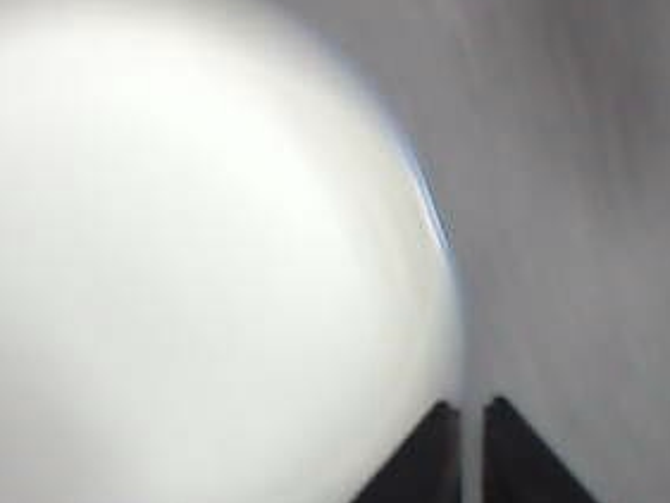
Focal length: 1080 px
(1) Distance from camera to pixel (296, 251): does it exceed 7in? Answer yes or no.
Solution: Yes
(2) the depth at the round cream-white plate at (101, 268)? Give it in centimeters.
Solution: 36.8cm
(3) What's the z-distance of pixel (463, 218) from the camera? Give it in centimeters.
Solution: 43.4cm
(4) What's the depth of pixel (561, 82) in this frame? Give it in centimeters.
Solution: 48.1cm
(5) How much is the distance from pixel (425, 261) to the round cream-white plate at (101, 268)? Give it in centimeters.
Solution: 11.8cm
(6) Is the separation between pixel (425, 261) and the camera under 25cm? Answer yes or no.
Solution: No
